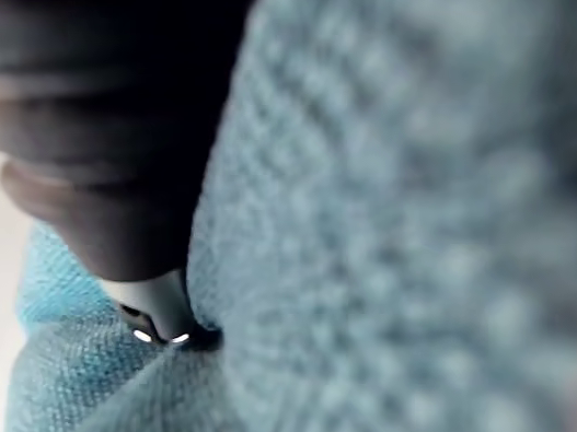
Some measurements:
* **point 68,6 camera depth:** 1.9 in
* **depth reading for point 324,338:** 2.4 in
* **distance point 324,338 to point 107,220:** 2.3 in
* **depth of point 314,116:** 2.5 in
